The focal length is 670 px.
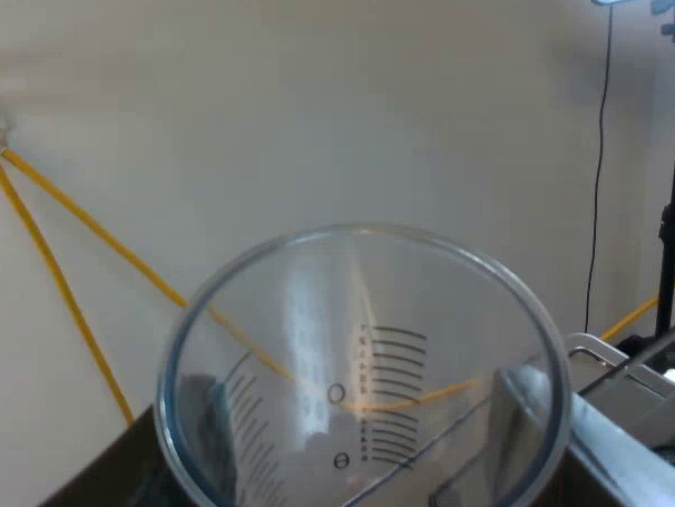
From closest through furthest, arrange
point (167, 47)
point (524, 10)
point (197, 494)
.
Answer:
1. point (197, 494)
2. point (167, 47)
3. point (524, 10)

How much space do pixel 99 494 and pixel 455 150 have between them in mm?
872

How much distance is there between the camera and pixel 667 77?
1016 millimetres

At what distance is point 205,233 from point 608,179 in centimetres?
63.8

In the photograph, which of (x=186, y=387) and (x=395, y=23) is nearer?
(x=186, y=387)

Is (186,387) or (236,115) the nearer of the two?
(186,387)

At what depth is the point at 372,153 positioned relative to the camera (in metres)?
0.866

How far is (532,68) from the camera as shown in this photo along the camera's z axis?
3.000 feet

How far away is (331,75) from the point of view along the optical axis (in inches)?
31.96

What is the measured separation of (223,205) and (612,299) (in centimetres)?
72.0

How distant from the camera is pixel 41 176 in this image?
74.7cm

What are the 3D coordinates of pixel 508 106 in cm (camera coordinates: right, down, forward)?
(23.2, -19.9, 92.4)

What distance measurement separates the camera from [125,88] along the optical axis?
0.764 m

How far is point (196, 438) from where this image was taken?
0.097 metres

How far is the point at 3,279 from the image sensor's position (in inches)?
30.67

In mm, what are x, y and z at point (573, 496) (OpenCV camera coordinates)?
(29, 30, 84)

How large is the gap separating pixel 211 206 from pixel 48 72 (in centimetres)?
22.4

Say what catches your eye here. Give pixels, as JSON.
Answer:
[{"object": "glass", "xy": [360, 388]}]
